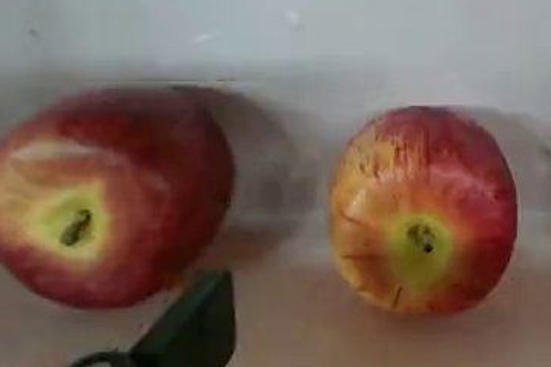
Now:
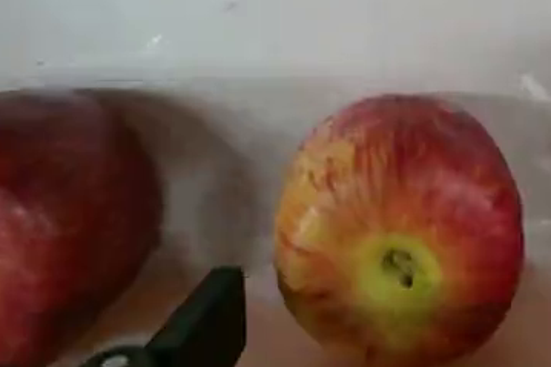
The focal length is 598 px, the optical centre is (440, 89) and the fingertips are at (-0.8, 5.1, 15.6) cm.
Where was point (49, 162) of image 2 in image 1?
[167, 143]
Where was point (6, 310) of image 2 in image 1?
[133, 249]
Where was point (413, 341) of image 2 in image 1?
[429, 296]
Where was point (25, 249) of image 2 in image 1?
[151, 205]
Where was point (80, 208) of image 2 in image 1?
[188, 179]
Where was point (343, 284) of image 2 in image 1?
[380, 249]
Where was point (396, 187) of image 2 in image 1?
[424, 178]
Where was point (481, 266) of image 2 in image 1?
[483, 241]
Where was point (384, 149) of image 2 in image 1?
[417, 150]
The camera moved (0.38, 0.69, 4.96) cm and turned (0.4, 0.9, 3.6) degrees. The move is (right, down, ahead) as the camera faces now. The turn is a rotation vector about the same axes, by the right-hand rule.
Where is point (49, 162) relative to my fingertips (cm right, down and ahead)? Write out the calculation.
Same point in image 1: (167, 143)
Lens distortion: small
Without the rotation = (167, 143) rotated by (-0.4, -0.9, -3.6) degrees = (159, 165)
Shift in x = 159 - 49 = 110 px
Pixels from centre = 159 - 440 = -281 px
Depth = (focal length * move right - pixels from centre * move ahead) / shift = (598 * 0.38 - (-281) * 4.96) / 110 = (227.24 - (-1393.76)) / 110 = 1621 / 110 = 14.7 cm
Right of the camera = (x - centre x) * depth / focal length = (49 - 440) * 14.7 / 598 = -9.6 cm
Down from the camera = (y - centre y) * depth / focal length = (162 - 89) * 14.7 / 598 = 1.8 cm
Offset = (right, down, depth) - fingertips = (-9.6, 1.8, 14.7) - (-0.8, 5.1, 15.6) = (-8.8, -3.3, -0.9) cm
Is that point where the fingertips would close? no
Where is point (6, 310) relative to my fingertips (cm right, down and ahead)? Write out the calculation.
Same point in image 1: (133, 249)
Lens distortion: small
Without the rotation = (133, 249) rotated by (-0.4, -0.9, -3.6) degrees = (131, 274)
Shift in x = 131 - 6 = 125 px
Pixels from centre = 131 - 440 = -309 px
Depth = (focal length * move right - pixels from centre * move ahead) / shift = (598 * 0.38 - (-309) * 4.96) / 125 = (227.24 - (-1532.64)) / 125 = 1759.88 / 125 = 14.1 cm
Right of the camera ≈ -10.4 cm
Down from the camera ≈ 5.3 cm
Offset = (right, down, depth) - fingertips = (-10.4, 5.3, 14.1) - (-0.8, 5.1, 15.6) = (-9.6, 0.2, -1.5) cm
Is that point where the fingertips would close? no
